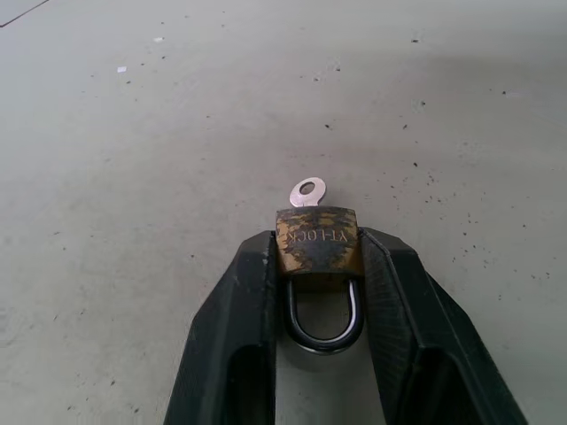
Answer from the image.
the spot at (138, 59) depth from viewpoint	17.6 cm.
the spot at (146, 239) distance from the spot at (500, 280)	10.2 cm.
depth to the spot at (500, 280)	9.5 cm.
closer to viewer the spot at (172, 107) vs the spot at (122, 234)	The spot at (122, 234).
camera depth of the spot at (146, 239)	10.6 cm.
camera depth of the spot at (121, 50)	18.3 cm.
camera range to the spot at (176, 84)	16.1 cm.
